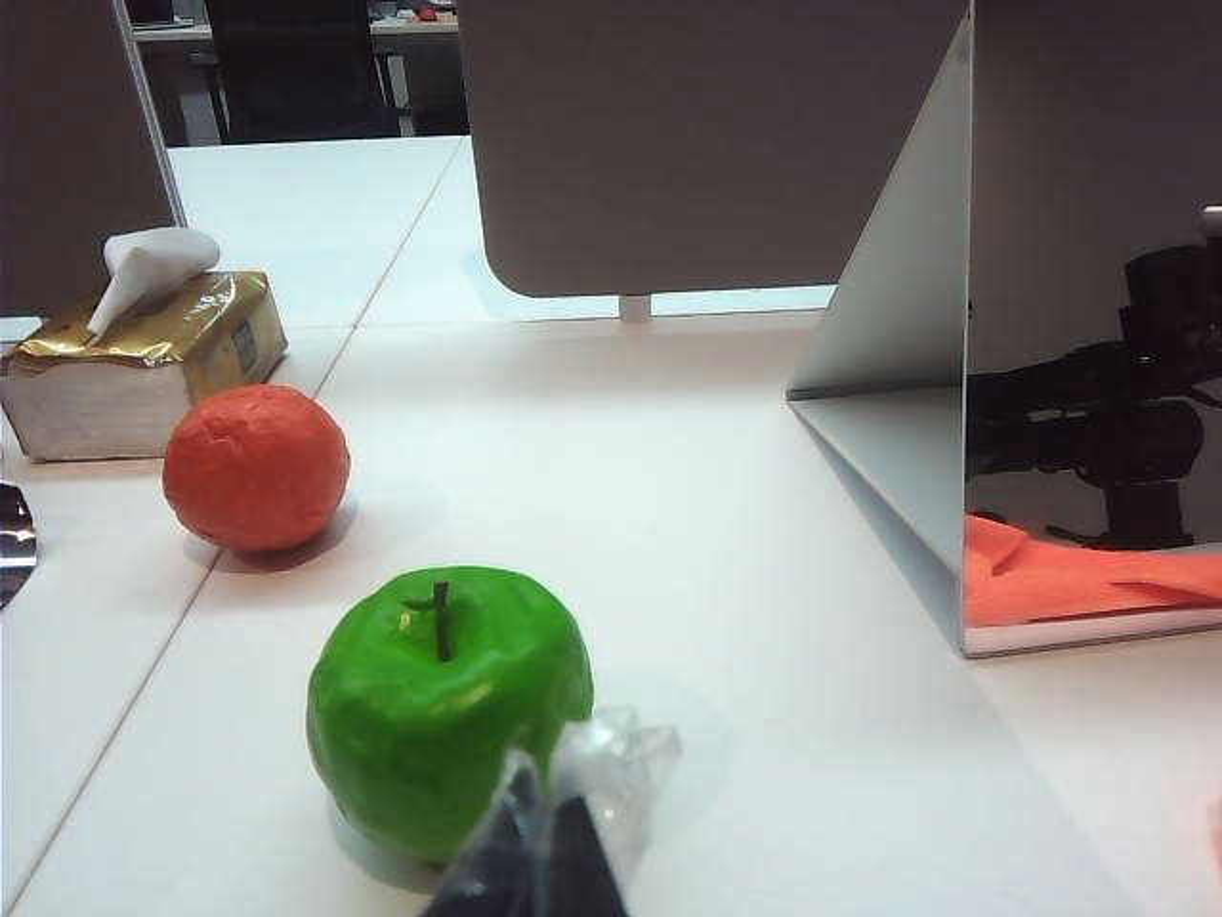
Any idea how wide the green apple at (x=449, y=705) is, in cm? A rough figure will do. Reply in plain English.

For the green apple at (x=449, y=705), the width is 8cm.

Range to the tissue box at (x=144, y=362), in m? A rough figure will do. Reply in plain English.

The z-distance from the camera to the tissue box at (x=144, y=362) is 0.44m.

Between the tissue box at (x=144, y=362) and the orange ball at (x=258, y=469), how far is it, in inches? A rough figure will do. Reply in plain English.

The segment joining the orange ball at (x=258, y=469) and the tissue box at (x=144, y=362) has a length of 5in.

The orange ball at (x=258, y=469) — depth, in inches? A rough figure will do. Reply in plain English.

The orange ball at (x=258, y=469) is at a depth of 14in.

